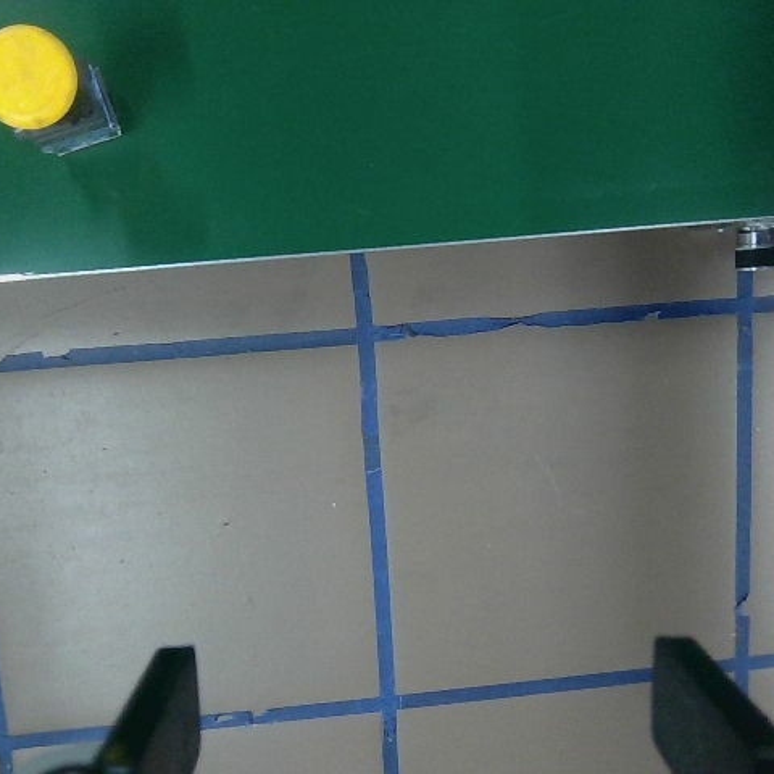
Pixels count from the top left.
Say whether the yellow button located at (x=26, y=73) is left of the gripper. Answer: yes
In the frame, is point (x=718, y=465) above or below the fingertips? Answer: above
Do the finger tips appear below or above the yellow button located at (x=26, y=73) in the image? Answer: below
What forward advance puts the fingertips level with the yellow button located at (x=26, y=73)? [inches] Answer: 6.6 inches
